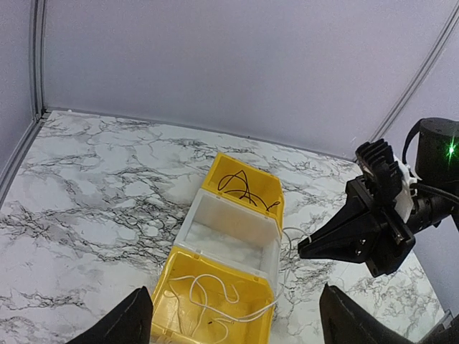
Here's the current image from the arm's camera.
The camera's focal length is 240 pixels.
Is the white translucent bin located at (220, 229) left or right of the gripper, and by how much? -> Left: 2.7 cm
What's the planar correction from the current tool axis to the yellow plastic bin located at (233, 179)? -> Left: 0.3 cm, then down: 12.6 cm
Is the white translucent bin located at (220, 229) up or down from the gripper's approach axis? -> Down
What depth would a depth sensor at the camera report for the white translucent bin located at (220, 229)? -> 44.4 cm
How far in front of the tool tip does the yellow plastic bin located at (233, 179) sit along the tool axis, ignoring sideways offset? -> 38.9 cm
